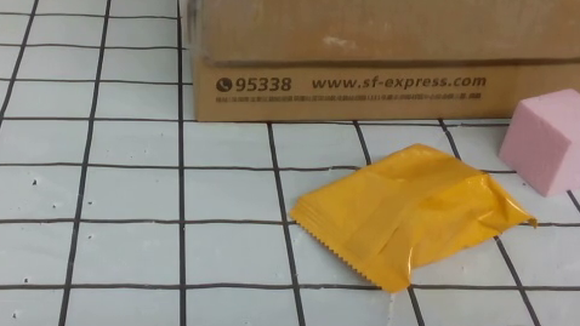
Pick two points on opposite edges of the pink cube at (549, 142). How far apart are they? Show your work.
True size ≈ 5.1 cm
Edges: (549, 93), (549, 195)
Size in the image = 195 − 93 = 102 px
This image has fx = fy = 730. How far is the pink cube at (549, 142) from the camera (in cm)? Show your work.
Depth = focal length × true size ÷ size in the image = 730 × 5.1 ÷ 102 = 36.5 cm
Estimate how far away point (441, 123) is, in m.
0.405
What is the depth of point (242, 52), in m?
0.363
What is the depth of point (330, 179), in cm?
36.5
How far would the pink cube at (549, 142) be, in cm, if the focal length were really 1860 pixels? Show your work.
Depth = focal length × true size ÷ size in the image = 1860 × 5.1 ÷ 102 = 93.0 cm
